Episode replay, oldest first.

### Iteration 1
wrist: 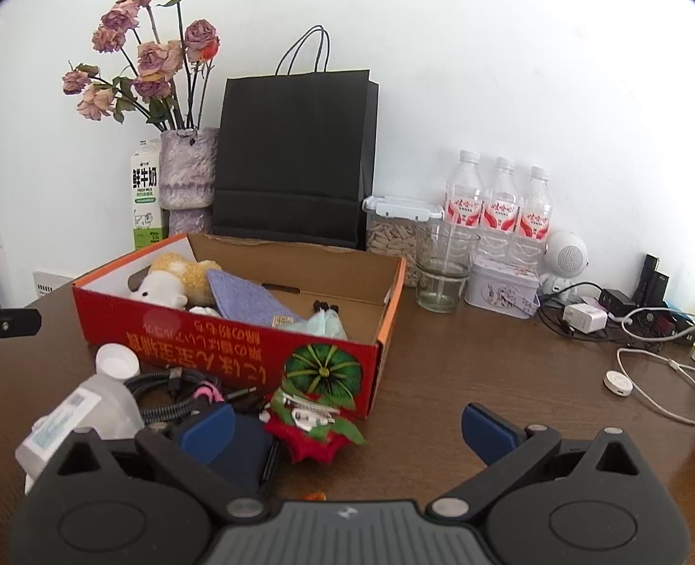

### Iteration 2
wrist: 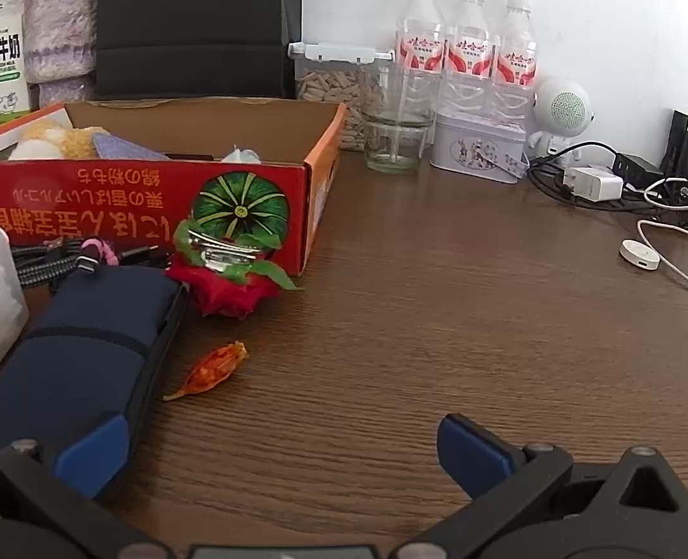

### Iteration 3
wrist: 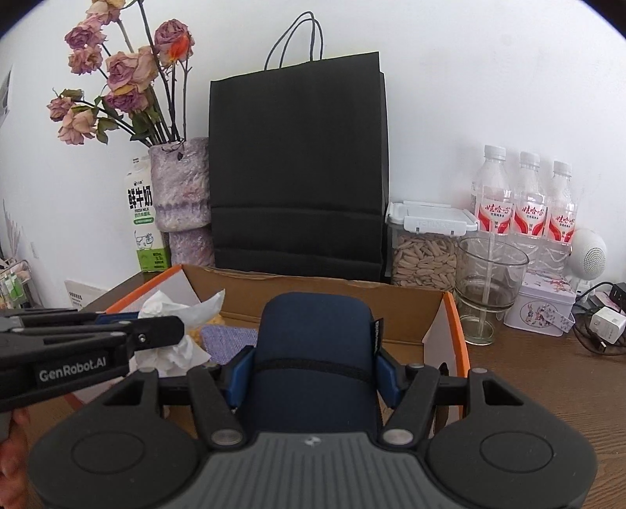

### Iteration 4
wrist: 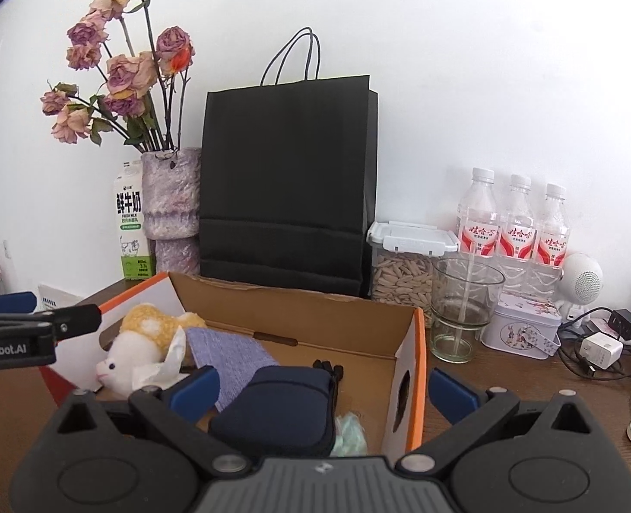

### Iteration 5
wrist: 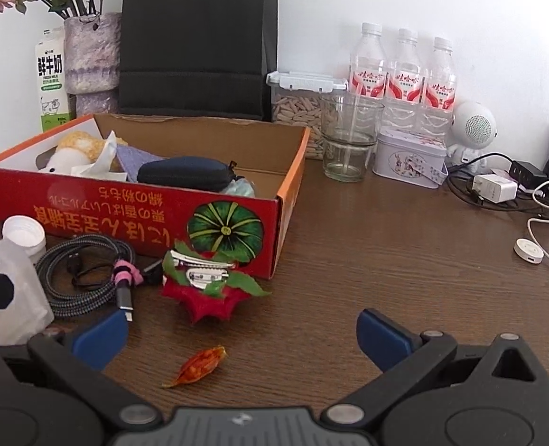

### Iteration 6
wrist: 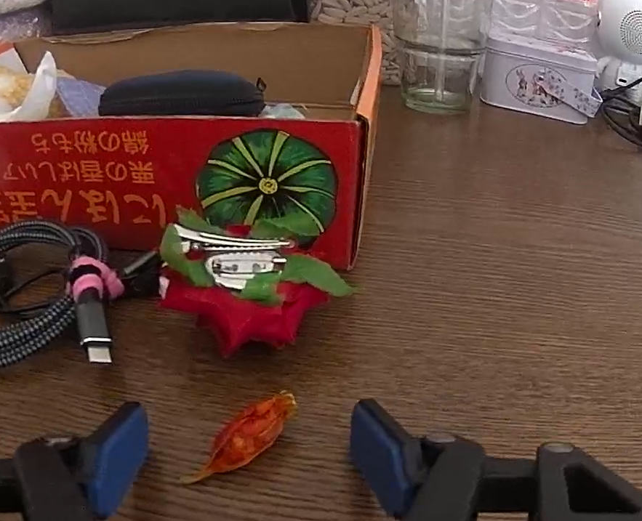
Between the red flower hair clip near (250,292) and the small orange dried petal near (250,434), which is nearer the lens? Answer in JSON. {"answer": "small orange dried petal"}
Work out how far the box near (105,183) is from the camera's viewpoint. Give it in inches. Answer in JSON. {"answer_in": 8.9}
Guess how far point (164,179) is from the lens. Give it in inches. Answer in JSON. {"answer_in": 8.7}
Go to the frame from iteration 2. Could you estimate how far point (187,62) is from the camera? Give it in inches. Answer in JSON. {"answer_in": 20.1}
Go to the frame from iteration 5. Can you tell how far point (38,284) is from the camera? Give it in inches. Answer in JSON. {"answer_in": 7.2}
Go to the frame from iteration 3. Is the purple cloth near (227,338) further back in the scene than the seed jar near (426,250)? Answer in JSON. {"answer": false}
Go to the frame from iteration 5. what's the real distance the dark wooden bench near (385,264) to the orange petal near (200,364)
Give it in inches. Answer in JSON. {"answer_in": 7.6}
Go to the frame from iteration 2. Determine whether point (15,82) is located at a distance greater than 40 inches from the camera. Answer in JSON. {"answer": false}
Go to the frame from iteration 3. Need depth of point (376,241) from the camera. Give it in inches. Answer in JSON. {"answer_in": 13.7}
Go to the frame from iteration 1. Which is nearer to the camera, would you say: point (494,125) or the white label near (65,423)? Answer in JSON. {"answer": "white label near (65,423)"}
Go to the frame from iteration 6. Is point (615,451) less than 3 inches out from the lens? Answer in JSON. {"answer": false}
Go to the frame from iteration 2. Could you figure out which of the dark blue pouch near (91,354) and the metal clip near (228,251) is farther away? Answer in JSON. {"answer": "metal clip"}
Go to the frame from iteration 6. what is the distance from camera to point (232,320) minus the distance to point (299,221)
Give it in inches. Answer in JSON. {"answer_in": -2.1}
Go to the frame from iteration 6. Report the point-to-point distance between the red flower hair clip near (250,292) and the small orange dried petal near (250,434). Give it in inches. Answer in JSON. {"answer_in": 1.9}
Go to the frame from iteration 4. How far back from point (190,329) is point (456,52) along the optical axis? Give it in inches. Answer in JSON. {"answer_in": 3.7}
